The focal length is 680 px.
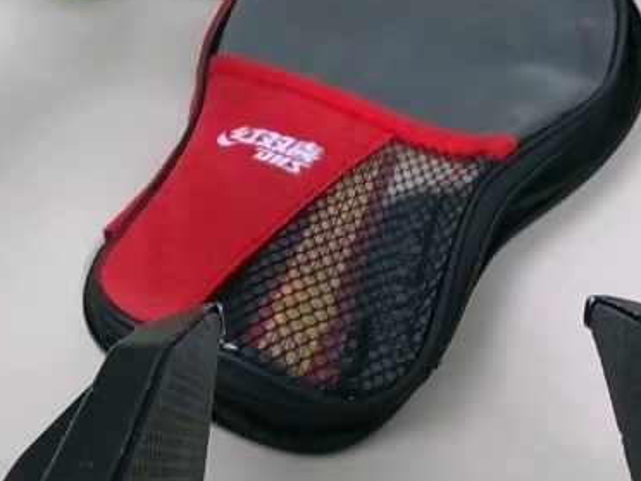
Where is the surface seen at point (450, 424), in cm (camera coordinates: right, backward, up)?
(3.9, -20.0, -5.5)

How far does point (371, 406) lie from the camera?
18.6 centimetres

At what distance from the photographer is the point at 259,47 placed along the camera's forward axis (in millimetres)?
266

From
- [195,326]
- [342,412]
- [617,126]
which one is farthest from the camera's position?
[617,126]

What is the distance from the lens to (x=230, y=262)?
20.9 centimetres

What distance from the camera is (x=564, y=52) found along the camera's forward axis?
26.0 centimetres

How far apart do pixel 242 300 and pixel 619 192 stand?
146 millimetres

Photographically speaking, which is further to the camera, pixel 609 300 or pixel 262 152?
pixel 262 152

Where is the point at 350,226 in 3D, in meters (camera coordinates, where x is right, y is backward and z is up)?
(0.010, -0.215, 0.004)

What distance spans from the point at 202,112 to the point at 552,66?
13.1 centimetres

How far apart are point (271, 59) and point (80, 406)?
20.9 cm

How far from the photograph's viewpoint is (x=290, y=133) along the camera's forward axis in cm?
23.6

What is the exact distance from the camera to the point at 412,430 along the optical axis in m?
0.201

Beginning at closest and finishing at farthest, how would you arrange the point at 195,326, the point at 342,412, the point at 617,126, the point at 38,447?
1. the point at 38,447
2. the point at 195,326
3. the point at 342,412
4. the point at 617,126

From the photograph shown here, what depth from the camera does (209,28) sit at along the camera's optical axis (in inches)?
12.15

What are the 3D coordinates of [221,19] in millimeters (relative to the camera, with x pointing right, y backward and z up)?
(-40, -280, 90)

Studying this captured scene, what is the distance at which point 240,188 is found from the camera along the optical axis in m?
0.224

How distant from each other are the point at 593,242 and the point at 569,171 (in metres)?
0.027

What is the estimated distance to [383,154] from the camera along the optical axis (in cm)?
22.9

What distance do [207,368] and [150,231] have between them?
13.2 centimetres

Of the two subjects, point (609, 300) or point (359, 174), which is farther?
point (359, 174)

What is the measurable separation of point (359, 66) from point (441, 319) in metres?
0.109

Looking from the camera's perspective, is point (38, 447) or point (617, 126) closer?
point (38, 447)
